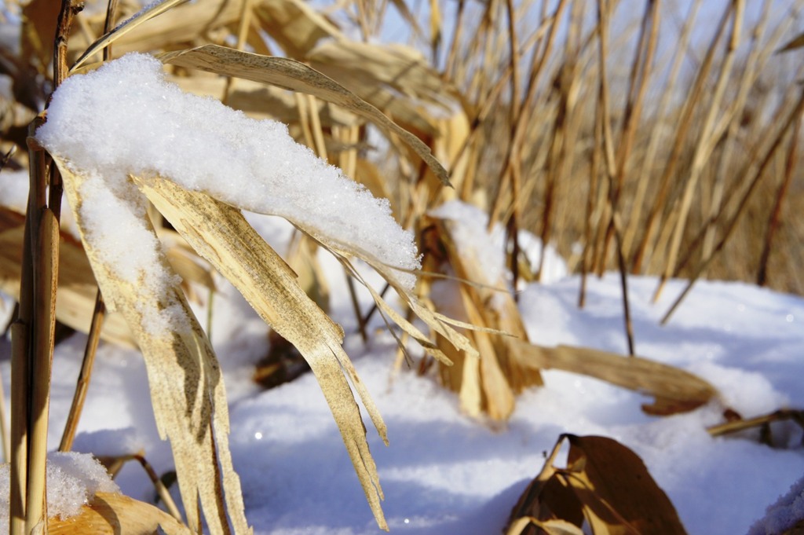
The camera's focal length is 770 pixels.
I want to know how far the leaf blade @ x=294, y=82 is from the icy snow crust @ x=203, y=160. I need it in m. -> Roughly 0.049m.
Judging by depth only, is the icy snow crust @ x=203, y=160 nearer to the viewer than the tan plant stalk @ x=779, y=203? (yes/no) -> yes
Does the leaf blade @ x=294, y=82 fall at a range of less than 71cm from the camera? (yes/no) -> yes
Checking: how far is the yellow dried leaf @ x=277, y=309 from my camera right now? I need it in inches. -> It's about 10.9in away.
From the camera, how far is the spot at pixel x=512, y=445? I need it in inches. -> Estimated at 19.3in.
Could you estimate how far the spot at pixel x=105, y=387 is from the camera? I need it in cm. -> About 56.2cm.
